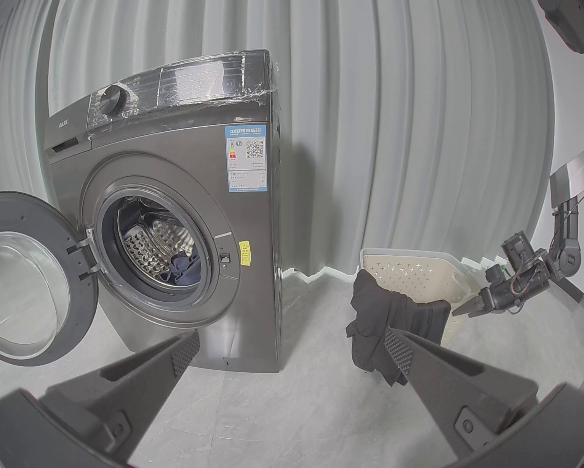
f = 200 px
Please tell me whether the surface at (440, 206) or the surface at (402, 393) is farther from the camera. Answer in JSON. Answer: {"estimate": "surface at (440, 206)"}
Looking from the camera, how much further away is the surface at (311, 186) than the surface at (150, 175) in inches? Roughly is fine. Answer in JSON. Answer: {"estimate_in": 22}
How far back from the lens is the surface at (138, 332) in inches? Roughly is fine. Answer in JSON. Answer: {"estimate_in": 20}
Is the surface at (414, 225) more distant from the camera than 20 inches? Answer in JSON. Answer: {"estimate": true}
